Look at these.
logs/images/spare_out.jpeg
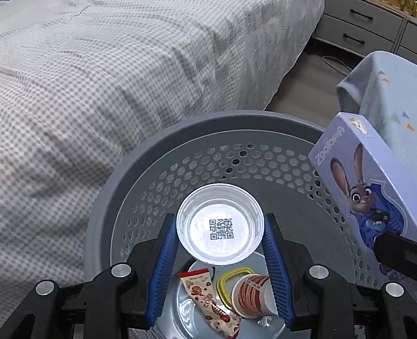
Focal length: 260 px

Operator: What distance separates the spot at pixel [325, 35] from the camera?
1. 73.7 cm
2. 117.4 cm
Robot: 2
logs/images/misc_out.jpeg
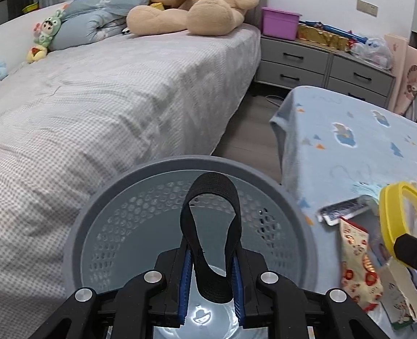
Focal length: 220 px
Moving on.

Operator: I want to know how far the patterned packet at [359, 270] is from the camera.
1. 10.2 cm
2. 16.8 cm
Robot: 2
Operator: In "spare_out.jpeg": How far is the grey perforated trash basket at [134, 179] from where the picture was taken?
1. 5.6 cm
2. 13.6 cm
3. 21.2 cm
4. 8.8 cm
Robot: 3
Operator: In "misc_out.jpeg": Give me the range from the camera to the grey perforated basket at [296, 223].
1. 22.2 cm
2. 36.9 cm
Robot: 1
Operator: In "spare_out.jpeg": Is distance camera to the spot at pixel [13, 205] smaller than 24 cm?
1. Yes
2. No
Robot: 1
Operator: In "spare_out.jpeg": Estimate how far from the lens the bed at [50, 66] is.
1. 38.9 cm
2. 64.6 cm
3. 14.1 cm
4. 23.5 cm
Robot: 4
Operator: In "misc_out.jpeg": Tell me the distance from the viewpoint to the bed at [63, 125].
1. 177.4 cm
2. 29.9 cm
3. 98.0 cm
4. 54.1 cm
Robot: 2
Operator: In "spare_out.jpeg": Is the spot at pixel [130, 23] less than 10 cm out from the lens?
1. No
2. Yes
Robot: 1
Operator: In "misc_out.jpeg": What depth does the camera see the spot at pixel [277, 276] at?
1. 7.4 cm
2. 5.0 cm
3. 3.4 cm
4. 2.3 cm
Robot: 1
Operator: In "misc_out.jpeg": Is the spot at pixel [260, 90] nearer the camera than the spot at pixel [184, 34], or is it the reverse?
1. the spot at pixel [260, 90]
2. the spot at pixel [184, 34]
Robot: 2
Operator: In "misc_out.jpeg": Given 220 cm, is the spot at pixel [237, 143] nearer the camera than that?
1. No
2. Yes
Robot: 2
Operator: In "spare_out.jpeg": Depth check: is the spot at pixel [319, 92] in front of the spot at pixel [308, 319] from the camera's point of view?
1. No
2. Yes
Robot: 1
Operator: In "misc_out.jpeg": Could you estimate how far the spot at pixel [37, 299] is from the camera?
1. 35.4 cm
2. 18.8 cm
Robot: 2
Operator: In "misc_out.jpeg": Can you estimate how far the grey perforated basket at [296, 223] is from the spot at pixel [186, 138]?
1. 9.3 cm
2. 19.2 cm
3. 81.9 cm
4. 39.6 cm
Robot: 4
